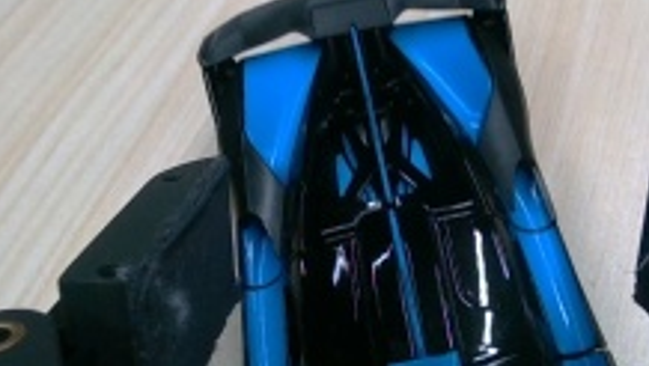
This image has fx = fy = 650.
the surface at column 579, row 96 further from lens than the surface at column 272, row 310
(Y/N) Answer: Y.
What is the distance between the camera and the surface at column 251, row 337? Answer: Roughly 12.1 centimeters.
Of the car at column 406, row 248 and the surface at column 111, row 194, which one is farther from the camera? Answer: The surface at column 111, row 194.
